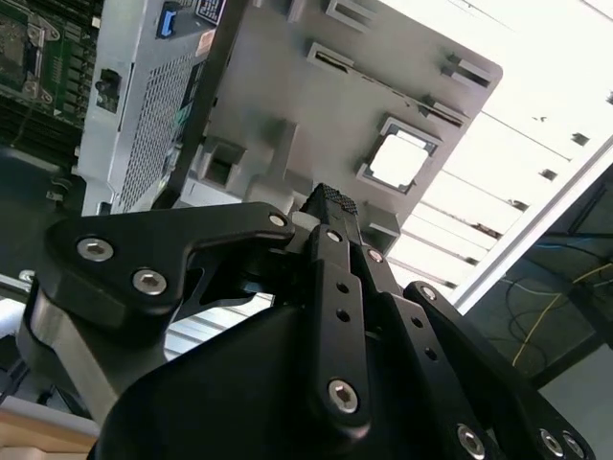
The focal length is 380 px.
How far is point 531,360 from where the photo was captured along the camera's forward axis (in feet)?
5.57

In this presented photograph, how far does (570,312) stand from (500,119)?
1.55m

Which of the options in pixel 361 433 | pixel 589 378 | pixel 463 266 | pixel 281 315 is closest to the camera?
pixel 361 433

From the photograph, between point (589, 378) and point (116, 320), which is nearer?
point (116, 320)

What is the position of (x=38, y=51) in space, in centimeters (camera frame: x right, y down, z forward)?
(-21.8, -14.4, 30.7)

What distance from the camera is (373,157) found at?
0.35 metres

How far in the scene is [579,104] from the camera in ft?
1.10

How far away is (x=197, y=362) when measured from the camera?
0.07 metres

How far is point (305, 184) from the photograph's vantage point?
0.37 meters

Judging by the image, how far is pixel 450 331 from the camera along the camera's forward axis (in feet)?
0.36

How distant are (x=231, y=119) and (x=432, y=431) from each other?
32.5cm

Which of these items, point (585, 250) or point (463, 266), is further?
point (585, 250)

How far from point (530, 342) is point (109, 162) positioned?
187.5 cm

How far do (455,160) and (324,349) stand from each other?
338 millimetres

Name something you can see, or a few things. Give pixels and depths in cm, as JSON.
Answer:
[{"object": "cpu", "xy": [397, 159], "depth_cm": 34.7}]

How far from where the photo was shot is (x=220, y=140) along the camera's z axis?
359 millimetres

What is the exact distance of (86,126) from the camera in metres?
0.19

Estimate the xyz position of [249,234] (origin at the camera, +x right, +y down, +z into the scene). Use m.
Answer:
(-0.015, 0.002, 0.104)
